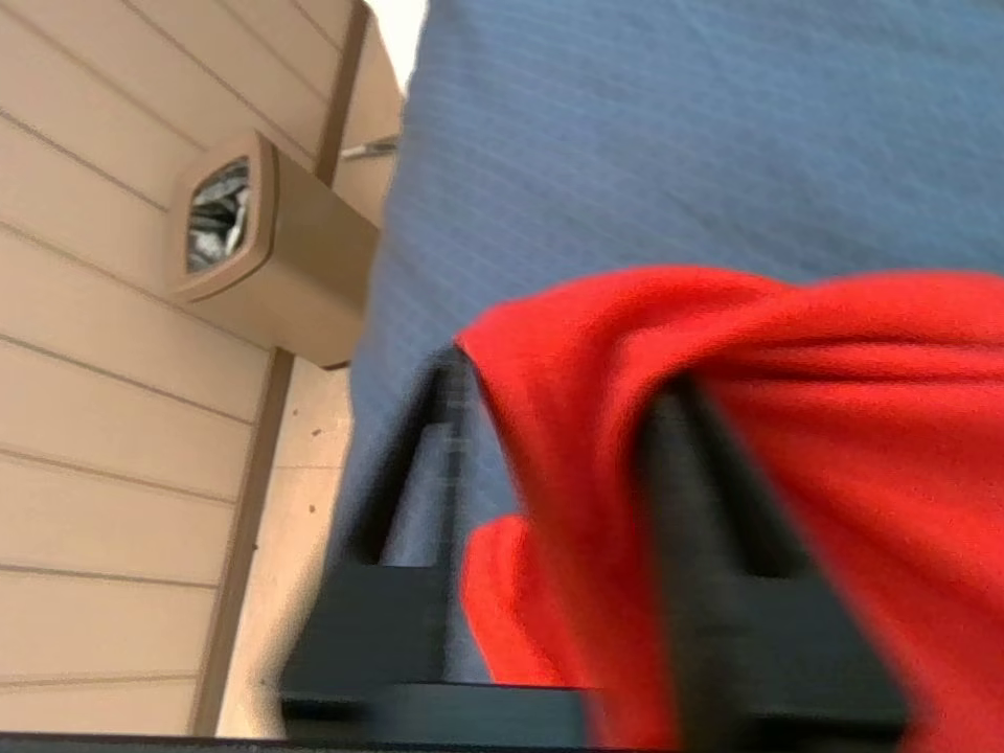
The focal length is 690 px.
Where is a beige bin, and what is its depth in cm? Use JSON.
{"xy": [273, 286], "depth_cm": 89.7}
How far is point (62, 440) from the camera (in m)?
0.847
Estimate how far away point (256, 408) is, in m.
1.091
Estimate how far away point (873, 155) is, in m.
0.173
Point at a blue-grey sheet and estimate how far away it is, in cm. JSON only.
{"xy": [790, 139], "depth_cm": 18.5}
